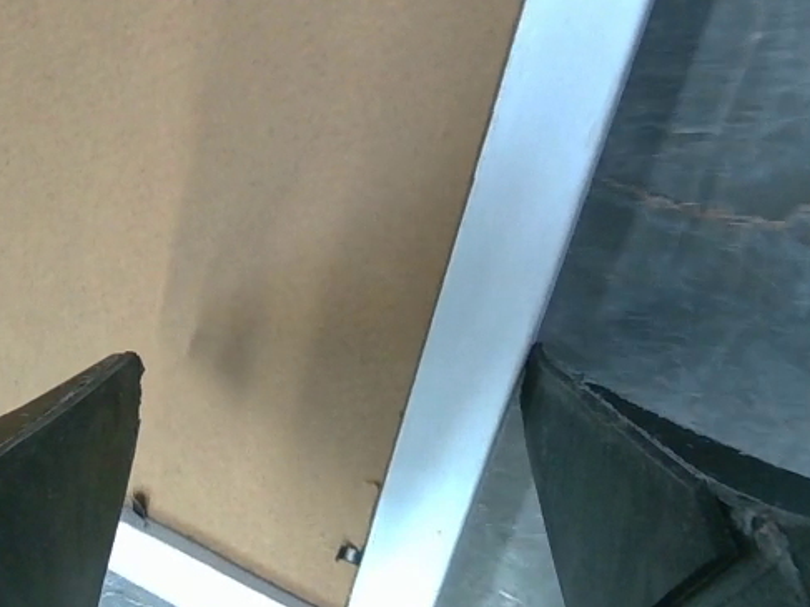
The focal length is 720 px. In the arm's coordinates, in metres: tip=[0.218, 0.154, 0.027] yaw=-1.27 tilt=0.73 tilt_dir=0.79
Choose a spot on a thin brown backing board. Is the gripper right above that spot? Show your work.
Thin brown backing board: at (57, 125)
Where the gripper would land: (357, 342)
Gap right in the picture ≈ -0.082 m
Gap up in the picture ≈ 0.047 m
Picture right, in the arm's axes = (cos(yaw), sin(yaw)) = (cos(-1.27), sin(-1.27)) = (0.296, -0.955)
Picture up, in the arm's axes = (-sin(yaw), cos(yaw)) = (0.955, 0.296)
Move = gap right × picture right + gap up × picture up = -0.082 × (0.296, -0.955) + 0.047 × (0.955, 0.296) = (0.021, 0.092) m
Goal = tip + move = (0.218, 0.154) + (0.021, 0.092) = (0.239, 0.246) m
Length of the move = √(0.021² + 0.092²) = 0.094 m
Lined up (within 0.02 m)? 0.094 ≥ 0.02, so no
